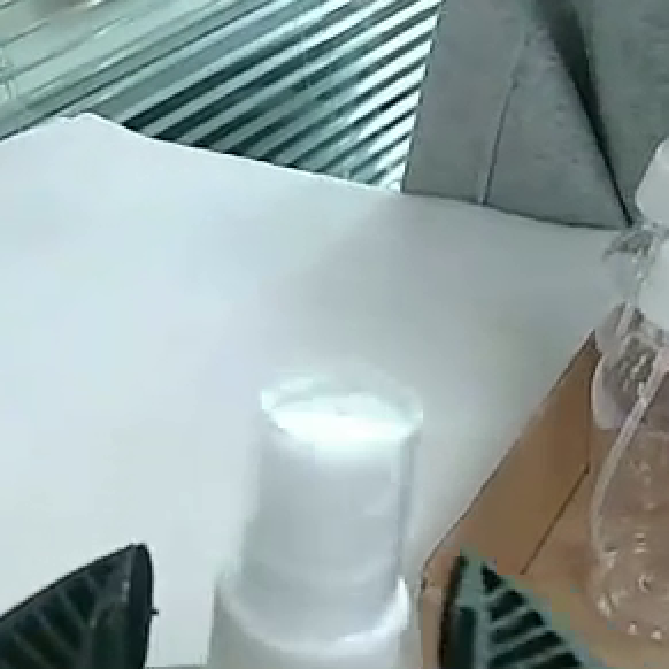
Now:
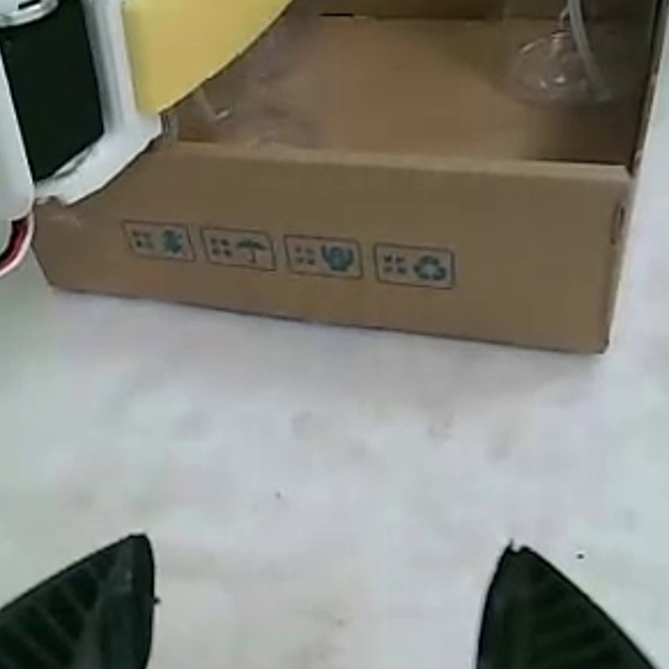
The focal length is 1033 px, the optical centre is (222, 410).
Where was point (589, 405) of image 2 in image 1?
out of view
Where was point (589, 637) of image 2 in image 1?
on the gripper
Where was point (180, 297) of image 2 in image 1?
out of view
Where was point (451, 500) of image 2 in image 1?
out of view
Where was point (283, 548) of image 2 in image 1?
out of view
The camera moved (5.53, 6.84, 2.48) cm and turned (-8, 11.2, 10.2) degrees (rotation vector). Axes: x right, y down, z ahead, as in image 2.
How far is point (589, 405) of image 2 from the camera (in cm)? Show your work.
Match in image 1: out of view, so can't triangulate
Estimated depth ≈ 25.6 cm
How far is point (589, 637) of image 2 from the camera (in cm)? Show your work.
Match in image 1: it moves with the camera, so can't triangulate
Estimated depth ≈ 11.2 cm
